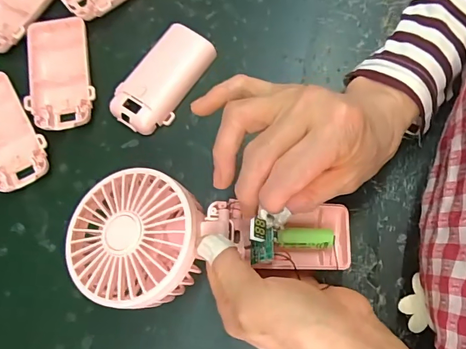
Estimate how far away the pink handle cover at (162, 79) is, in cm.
33.5
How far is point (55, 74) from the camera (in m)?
0.328
